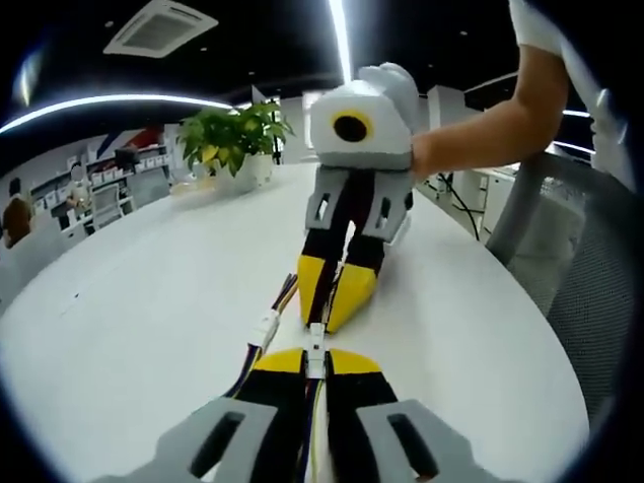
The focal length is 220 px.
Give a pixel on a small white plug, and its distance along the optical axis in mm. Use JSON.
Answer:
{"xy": [316, 348], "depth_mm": 115}

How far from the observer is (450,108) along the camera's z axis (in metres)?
3.702

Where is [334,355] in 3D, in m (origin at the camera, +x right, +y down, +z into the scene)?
(0.006, 0.056, 0.095)

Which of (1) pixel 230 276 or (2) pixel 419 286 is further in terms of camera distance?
(1) pixel 230 276

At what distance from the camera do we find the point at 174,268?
0.231 m

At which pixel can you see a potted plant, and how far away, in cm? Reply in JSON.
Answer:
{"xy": [232, 140], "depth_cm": 53.1}

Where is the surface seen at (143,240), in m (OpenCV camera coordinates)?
(-0.376, -0.006, 0.336)

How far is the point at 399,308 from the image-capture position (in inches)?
6.24

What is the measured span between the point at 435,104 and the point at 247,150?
543.8cm

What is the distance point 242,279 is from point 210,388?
0.405ft

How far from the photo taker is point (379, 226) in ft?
0.501

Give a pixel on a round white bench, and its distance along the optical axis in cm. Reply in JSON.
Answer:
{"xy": [149, 272], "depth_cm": 22.2}

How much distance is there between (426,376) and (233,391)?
11.6cm

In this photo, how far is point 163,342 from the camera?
0.402 ft

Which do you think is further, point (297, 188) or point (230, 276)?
point (297, 188)

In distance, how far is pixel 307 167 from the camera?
1.283 metres

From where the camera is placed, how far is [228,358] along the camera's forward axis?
119 millimetres

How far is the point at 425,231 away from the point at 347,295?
0.718 feet

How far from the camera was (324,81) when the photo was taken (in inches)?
169.51
